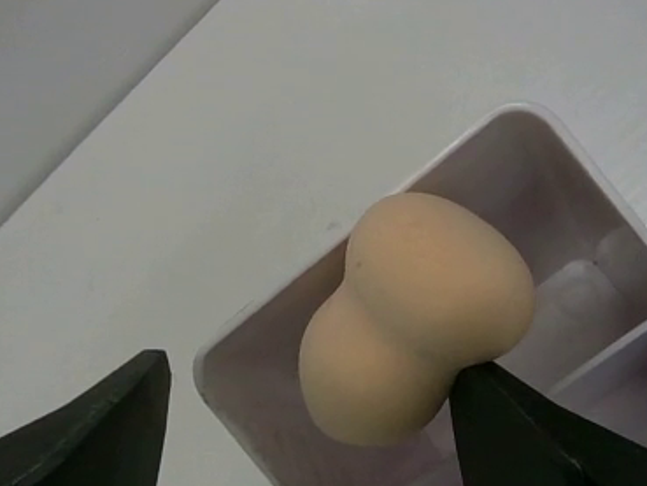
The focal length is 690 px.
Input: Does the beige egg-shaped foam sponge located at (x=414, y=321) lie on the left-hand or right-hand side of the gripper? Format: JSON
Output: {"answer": "right"}
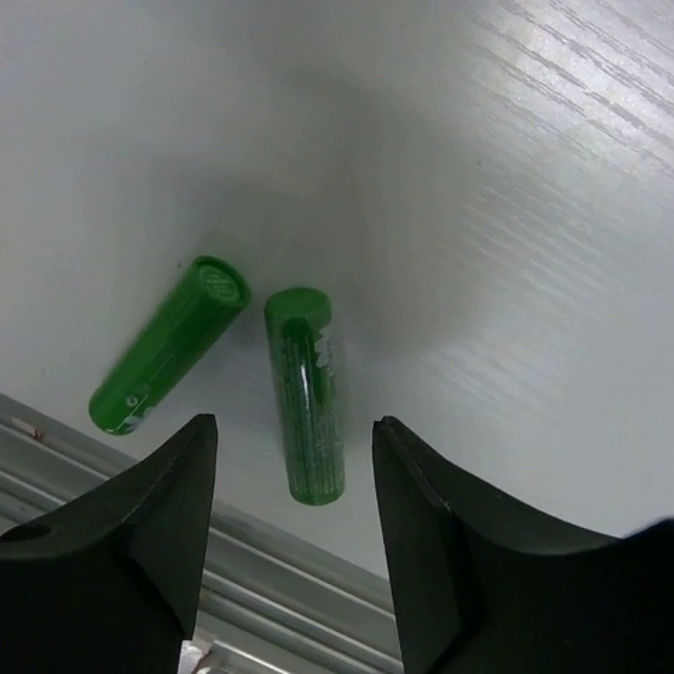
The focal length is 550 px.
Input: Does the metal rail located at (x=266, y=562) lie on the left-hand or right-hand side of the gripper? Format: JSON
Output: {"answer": "left"}
